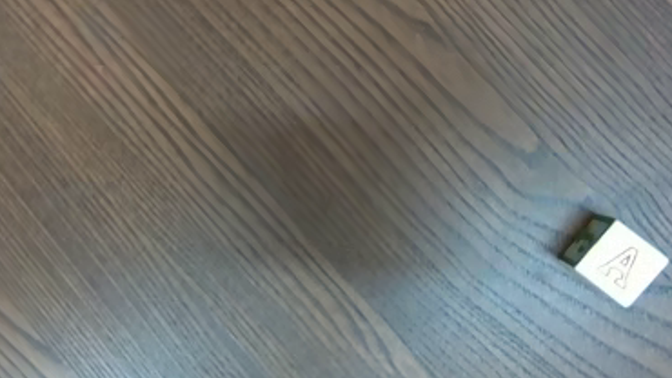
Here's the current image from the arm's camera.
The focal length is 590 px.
[request] Tell me the distance from the viewpoint to the spot at pixel 422,351. Answer in inches. Roughly is fine. Return JSON.
[reply] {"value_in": 12}
[request] how far is it the spot at pixel 422,351 to the spot at pixel 220,151
Answer in inches. Roughly is fine. Return JSON.
[reply] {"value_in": 6}
[request] From this vantage point, how far off is the spot at pixel 100,79, in inches? Roughly is fine. Return JSON.
[reply] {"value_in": 13}
[request] Would the spot at pixel 177,59 be farther from the viewpoint than the spot at pixel 594,282? Return JSON.
[reply] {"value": true}
[request] Find the depth of the spot at pixel 171,242. Answer in inches. Roughly is fine. Return JSON.
[reply] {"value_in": 13}
